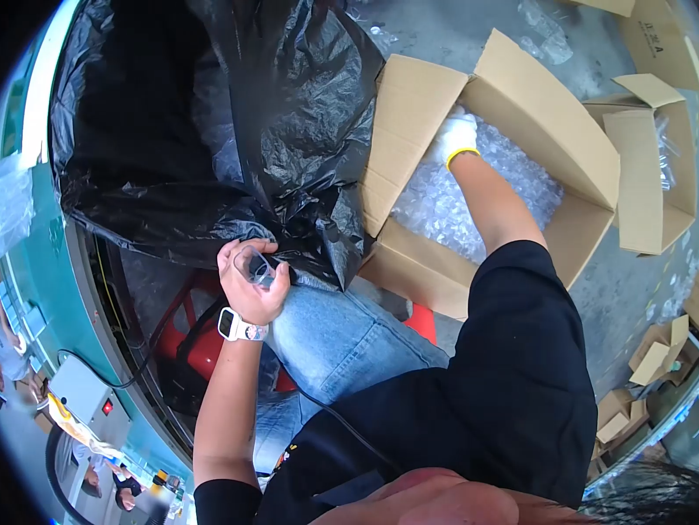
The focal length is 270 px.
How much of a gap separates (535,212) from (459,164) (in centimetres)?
40.5

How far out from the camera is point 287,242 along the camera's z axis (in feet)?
1.36

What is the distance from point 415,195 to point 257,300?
0.48 metres

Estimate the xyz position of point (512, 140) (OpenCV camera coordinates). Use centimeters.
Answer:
(40.7, -31.8, 54.6)

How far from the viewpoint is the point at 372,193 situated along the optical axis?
477mm

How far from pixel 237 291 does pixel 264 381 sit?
0.49m

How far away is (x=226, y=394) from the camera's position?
0.31m

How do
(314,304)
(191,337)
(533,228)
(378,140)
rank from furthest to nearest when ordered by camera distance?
(191,337) > (378,140) > (314,304) > (533,228)

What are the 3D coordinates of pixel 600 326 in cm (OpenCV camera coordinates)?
(148.2, 38.9, 104.7)

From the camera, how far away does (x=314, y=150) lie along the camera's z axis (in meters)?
0.42

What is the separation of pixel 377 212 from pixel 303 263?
175 mm

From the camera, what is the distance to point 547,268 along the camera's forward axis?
9.44 inches

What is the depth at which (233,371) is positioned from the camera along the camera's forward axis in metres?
0.32

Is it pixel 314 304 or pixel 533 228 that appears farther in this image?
pixel 314 304

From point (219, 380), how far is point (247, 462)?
0.13m

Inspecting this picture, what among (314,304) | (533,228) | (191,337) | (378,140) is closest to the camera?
(533,228)

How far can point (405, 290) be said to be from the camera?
0.62 m

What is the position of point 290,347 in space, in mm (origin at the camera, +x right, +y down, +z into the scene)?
(-91, 127, 387)

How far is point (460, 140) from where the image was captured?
45.2 centimetres

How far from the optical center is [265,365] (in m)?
0.74

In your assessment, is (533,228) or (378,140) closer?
(533,228)

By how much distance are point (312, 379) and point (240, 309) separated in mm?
165
